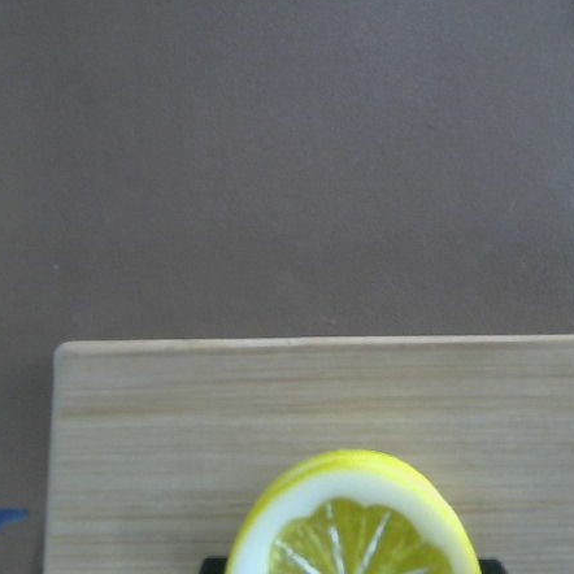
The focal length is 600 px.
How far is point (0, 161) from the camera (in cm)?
19.0
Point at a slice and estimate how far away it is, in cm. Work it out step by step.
Position in the image: (355, 529)
Edge pixels: (249, 511), (455, 511)
Size in the image = 455 − 249 = 206 px
Real size ≈ 4.3 cm
Depth = focal length × real size / size in the image = 600 × 4.3 / 206 = 12.5 cm
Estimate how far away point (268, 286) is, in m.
0.182
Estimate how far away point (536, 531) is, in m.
0.156
